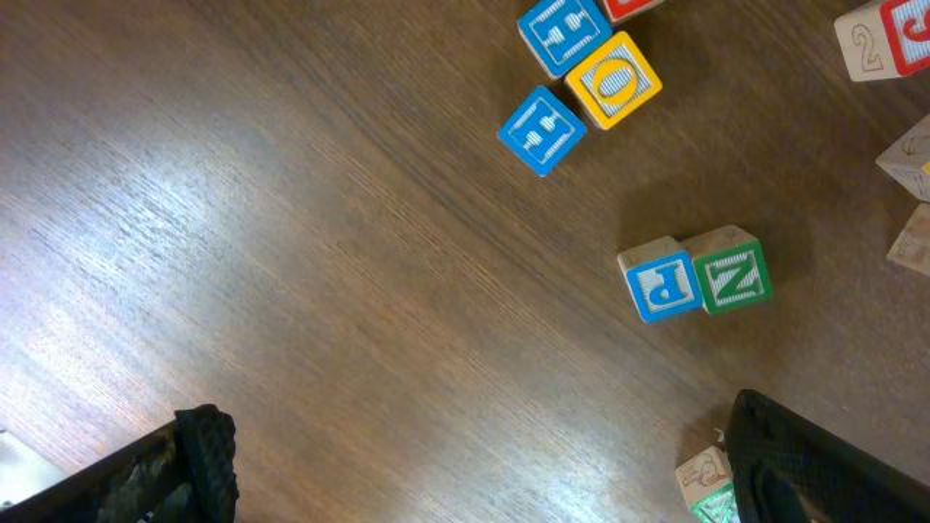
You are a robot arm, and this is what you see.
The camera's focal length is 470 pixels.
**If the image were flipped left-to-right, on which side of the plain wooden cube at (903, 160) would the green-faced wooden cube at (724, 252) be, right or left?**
right

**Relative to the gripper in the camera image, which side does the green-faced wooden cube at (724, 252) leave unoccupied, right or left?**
left

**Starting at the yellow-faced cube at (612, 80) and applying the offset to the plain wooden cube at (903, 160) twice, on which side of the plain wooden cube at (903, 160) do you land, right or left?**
right

